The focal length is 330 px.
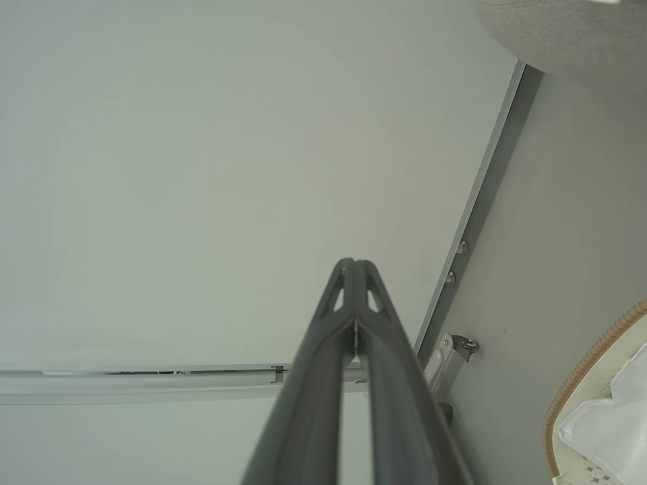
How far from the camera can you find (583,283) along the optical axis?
1.588 feet

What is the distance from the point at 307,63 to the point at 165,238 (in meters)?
0.43

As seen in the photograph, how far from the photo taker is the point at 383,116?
0.59m

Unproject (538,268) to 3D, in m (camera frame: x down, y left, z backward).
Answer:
(0.048, -0.394, -0.581)

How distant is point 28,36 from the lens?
1.607 feet

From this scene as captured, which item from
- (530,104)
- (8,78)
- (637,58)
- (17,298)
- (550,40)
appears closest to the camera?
(637,58)

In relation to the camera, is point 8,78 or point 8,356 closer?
point 8,78

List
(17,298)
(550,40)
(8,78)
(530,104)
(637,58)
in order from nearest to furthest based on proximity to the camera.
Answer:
(637,58) < (550,40) < (8,78) < (530,104) < (17,298)

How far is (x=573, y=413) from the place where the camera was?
0.36 meters

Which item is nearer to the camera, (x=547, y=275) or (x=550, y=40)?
(x=550, y=40)

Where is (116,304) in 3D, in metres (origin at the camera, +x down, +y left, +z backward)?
(0.139, 0.459, -0.757)

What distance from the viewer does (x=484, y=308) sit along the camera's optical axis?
73.4 cm

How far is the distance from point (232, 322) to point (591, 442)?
705 millimetres

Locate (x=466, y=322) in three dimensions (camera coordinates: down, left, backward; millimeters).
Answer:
(198, -355, -798)

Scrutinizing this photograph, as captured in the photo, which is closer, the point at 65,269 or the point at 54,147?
the point at 54,147

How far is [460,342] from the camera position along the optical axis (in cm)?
74.4

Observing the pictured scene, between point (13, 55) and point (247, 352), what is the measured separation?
0.74 m

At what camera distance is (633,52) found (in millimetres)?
175

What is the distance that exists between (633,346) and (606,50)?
0.29 m

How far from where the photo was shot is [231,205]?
66.4 cm

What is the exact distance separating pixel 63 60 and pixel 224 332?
0.61 meters

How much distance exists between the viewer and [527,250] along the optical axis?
24.08 inches

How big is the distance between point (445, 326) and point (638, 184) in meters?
0.59
